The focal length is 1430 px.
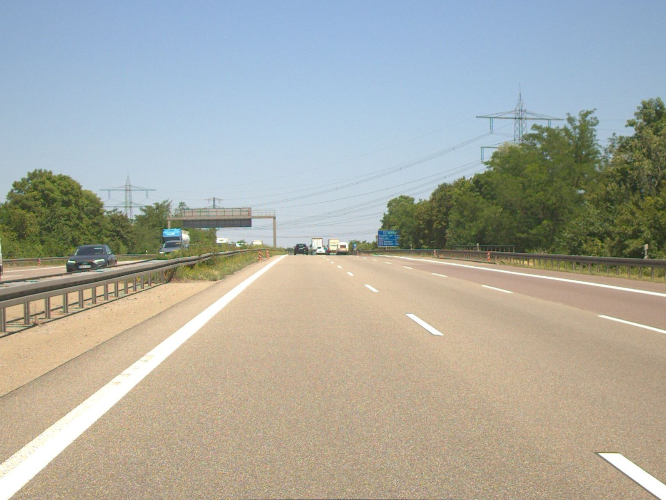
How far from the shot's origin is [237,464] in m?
9.48

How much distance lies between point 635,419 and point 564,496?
12.5 ft

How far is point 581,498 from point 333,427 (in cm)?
331

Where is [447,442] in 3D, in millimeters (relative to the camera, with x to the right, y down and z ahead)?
(848, 1415, 10548)

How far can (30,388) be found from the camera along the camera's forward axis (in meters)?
14.2

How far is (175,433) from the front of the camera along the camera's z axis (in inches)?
432

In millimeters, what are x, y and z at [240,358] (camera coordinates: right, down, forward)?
(-1134, 1327, 17560)

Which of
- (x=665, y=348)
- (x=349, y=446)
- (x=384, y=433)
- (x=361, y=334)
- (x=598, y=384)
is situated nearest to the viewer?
(x=349, y=446)

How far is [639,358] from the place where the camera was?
18.2 meters

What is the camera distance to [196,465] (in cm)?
952

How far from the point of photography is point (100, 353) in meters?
18.2

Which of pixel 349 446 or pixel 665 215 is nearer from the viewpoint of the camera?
pixel 349 446

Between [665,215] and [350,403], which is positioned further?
[665,215]

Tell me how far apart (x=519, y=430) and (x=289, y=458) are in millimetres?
2271

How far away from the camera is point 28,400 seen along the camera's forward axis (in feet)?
42.9

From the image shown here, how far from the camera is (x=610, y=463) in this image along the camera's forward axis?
9.65m

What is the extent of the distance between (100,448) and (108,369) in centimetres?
597

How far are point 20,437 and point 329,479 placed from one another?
116 inches

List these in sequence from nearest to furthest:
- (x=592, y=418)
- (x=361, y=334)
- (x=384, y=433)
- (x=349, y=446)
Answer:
(x=349, y=446) → (x=384, y=433) → (x=592, y=418) → (x=361, y=334)

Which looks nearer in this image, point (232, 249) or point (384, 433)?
point (384, 433)

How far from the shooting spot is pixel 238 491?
8.50 m

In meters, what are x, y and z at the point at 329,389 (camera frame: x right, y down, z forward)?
(-0.03, 1.37, 14.11)

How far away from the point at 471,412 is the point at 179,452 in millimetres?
3312
